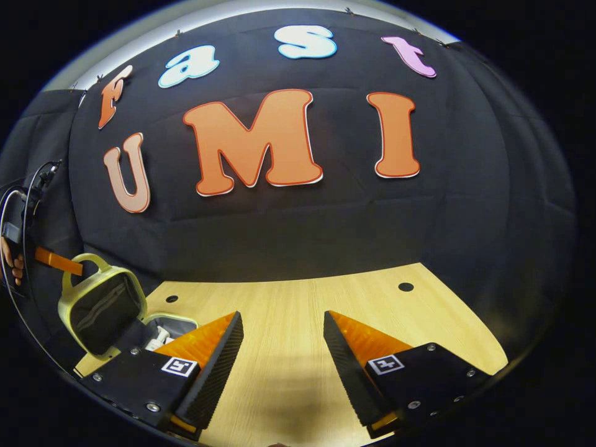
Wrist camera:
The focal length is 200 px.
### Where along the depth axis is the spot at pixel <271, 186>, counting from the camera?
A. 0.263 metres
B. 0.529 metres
B.

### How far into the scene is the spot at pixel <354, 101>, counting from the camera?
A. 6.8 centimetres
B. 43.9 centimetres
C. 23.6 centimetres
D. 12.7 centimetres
B.

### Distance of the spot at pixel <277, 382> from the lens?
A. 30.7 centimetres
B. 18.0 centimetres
A.

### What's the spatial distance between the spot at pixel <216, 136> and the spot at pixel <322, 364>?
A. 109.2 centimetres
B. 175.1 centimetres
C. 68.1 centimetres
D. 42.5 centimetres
C.

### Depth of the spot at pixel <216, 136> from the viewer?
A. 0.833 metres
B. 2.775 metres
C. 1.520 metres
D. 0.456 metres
D.

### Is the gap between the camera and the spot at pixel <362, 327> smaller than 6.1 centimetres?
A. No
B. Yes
A.

